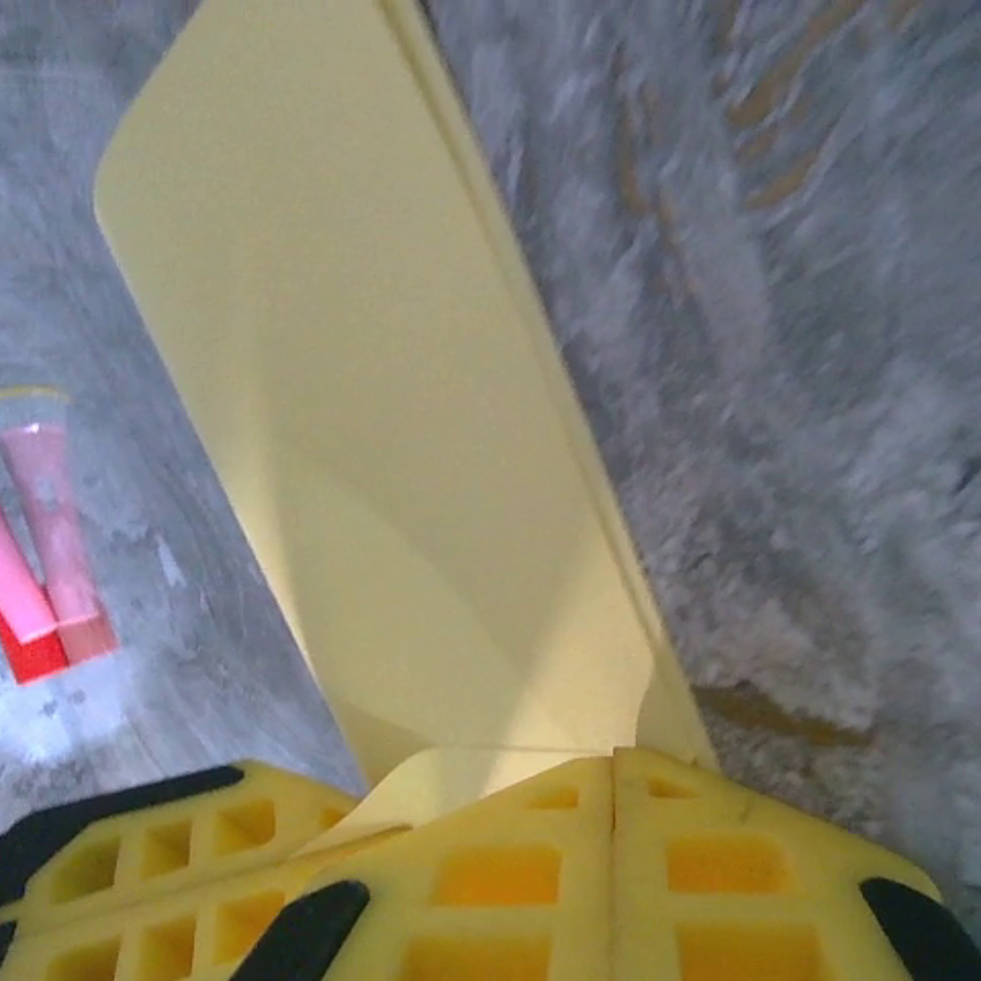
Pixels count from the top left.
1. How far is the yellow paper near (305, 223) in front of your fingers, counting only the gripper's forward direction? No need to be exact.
0.04 m
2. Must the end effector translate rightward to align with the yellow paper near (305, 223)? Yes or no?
no
